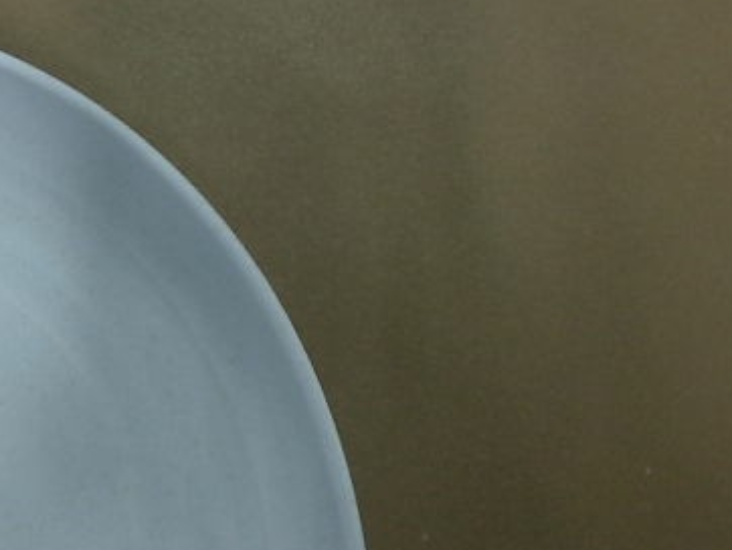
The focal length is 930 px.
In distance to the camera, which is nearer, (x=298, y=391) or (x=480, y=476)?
(x=298, y=391)

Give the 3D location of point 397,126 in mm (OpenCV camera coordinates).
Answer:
(7, -32, 202)

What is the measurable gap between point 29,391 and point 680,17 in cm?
16.1

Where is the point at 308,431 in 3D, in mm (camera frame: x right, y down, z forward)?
(-10, 27, 164)

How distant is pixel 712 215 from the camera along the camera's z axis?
0.206m

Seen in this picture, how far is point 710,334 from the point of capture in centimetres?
20.2

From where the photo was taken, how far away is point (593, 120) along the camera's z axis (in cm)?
20.7

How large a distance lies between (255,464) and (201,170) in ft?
0.208

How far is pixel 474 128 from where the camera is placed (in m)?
0.204

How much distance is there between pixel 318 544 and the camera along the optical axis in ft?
0.545

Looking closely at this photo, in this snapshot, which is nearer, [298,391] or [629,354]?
[298,391]

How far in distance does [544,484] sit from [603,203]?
0.059 meters

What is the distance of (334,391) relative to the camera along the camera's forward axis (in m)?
0.193

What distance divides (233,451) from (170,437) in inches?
0.56

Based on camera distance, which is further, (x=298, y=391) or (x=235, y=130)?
(x=235, y=130)

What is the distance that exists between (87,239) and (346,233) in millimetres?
54

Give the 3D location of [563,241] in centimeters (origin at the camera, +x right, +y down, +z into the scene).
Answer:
(4.1, -0.7, 20.2)

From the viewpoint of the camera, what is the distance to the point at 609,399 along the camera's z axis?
0.197 m

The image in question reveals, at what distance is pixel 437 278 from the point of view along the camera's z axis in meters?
0.198

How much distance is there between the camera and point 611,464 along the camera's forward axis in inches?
7.70
